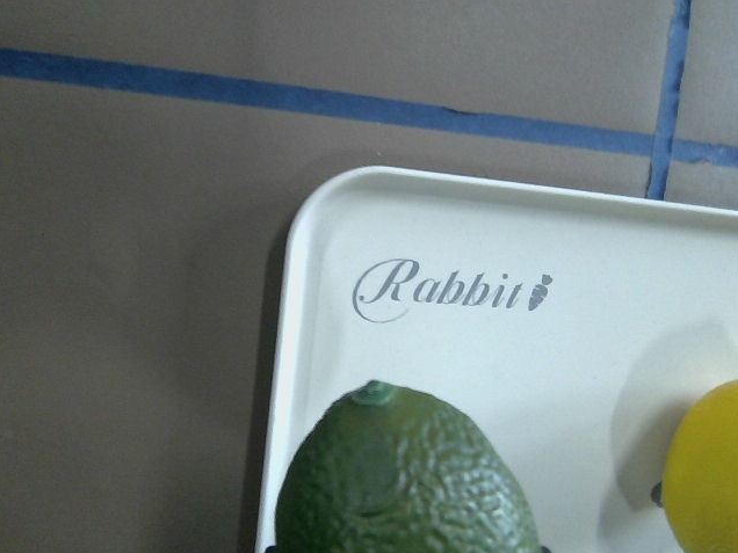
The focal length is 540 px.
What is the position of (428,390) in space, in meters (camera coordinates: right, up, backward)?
(0.026, -0.050, -0.235)

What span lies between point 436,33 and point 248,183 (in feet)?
0.32

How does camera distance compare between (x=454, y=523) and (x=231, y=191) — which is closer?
(x=454, y=523)

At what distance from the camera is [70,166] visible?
196mm

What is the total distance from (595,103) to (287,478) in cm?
20.0

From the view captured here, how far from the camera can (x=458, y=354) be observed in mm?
236

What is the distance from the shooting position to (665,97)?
0.24m

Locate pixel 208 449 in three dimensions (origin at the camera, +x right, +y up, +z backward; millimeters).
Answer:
(-65, -70, -219)

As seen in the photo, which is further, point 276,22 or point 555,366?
point 555,366

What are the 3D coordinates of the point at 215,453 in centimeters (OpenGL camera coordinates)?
(-6.3, -7.3, -22.0)

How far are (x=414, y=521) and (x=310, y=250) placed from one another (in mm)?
125

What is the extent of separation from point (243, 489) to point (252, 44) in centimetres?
17.8

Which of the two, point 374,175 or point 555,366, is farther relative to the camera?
point 555,366

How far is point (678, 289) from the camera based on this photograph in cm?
25.4

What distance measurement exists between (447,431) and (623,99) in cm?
18.5

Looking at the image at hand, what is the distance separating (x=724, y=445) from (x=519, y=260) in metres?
0.12

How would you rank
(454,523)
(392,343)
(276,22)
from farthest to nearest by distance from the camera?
1. (392,343)
2. (276,22)
3. (454,523)

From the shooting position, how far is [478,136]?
22.6 centimetres

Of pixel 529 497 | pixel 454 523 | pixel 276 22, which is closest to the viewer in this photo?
pixel 454 523

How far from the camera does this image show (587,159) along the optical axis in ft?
0.78

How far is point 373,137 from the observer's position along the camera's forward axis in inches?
8.53

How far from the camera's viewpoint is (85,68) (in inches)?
7.60

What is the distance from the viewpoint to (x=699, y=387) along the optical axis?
0.862 feet
